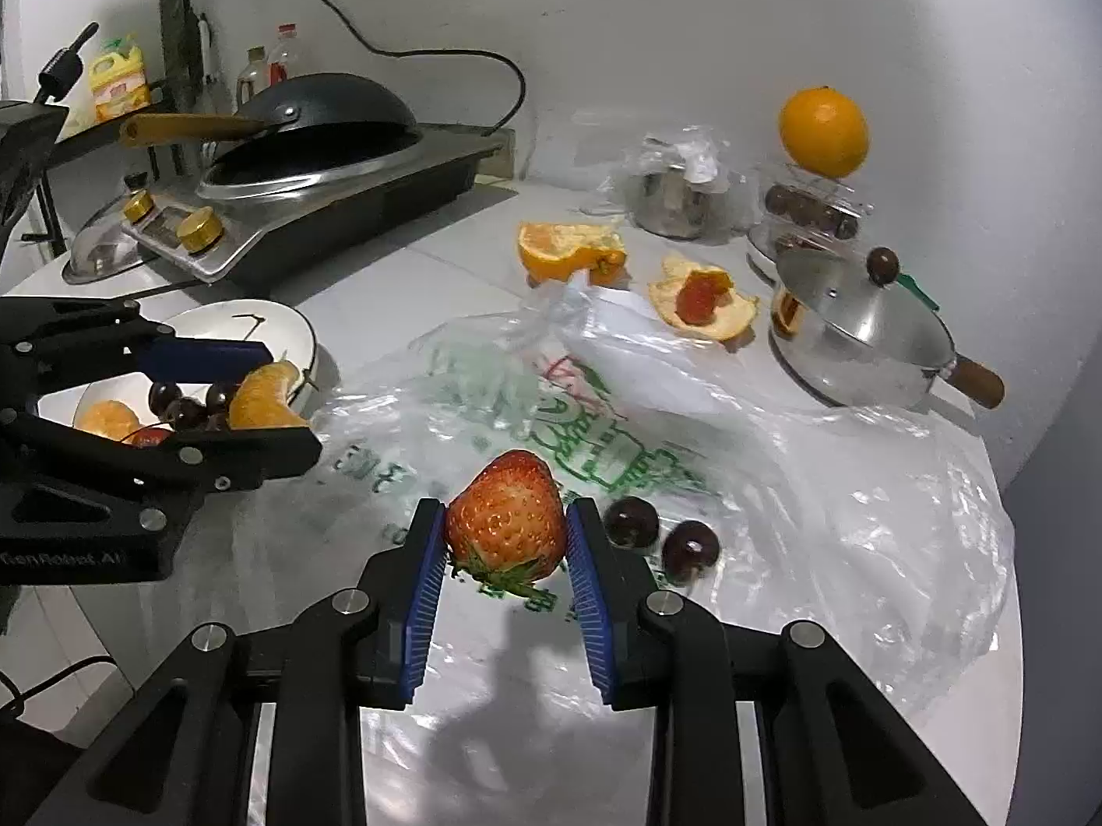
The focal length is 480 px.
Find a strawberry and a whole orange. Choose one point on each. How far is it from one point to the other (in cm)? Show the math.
Strawberry: pixel (505, 524), depth ≈ 11.0 cm
Whole orange: pixel (825, 134), depth ≈ 31.8 cm
Difference in the image plane ≈ 38.7 cm
Depth difference = 31.8 − 11.0 = 20.8 cm
Total distance = √(difference in the image plane² + depth difference²) = √(38.7² + 20.8²) = 43.9 cm
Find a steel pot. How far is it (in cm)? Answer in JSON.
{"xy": [851, 331], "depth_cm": 26.9}
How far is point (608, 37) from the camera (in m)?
0.48
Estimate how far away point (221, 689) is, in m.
0.05
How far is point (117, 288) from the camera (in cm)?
43.2
